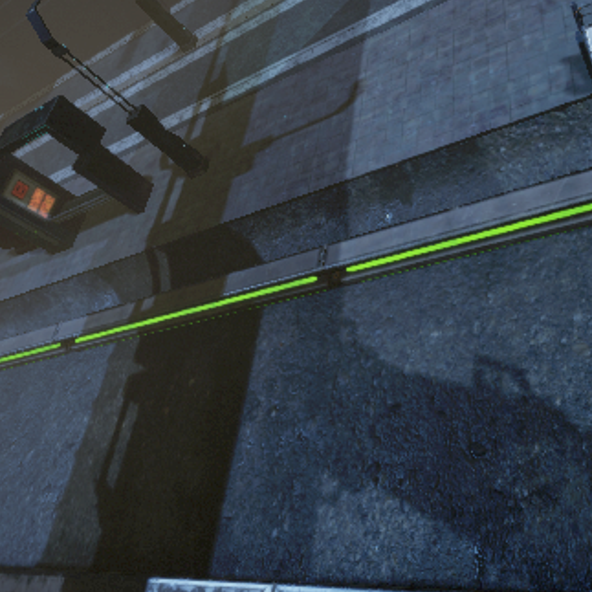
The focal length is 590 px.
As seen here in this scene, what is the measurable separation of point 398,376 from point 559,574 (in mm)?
4285

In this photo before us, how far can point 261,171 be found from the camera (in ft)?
51.1

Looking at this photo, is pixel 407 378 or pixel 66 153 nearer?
pixel 407 378

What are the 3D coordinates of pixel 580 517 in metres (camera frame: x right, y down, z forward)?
(4.07, 3.13, 8.08)

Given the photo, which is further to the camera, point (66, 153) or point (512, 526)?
point (66, 153)

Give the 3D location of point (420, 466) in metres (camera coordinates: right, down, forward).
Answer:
(2.19, 2.88, 10.04)

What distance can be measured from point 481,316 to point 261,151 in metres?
8.24

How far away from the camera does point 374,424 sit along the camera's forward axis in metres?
11.0

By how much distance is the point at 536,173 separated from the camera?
35.8 feet

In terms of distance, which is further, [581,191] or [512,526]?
[581,191]

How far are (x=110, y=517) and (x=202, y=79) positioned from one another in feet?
46.7

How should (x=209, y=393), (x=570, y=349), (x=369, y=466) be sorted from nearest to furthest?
(x=570, y=349) < (x=369, y=466) < (x=209, y=393)

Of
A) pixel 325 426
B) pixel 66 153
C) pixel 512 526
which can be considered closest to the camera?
pixel 512 526

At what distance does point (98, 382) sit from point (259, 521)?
786 centimetres

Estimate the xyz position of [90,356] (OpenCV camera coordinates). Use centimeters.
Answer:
(-592, 170, 1857)

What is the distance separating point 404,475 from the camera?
33.4ft

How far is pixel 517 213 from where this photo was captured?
10179 millimetres

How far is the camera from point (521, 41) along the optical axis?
38.2ft

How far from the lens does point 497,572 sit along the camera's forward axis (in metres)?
8.51

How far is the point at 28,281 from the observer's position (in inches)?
839

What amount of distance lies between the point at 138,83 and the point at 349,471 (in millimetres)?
19682

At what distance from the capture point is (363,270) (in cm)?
1275

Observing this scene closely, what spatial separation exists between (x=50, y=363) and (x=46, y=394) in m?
1.19
